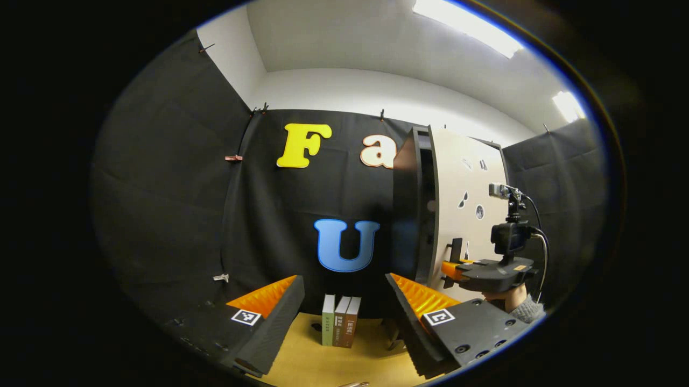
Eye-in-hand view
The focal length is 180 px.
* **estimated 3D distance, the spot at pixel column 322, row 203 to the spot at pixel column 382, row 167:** 15 in
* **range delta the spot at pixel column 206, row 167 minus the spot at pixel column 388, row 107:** -19 in
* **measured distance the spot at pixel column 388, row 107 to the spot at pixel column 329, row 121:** 18 in
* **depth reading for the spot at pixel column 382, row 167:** 34 in
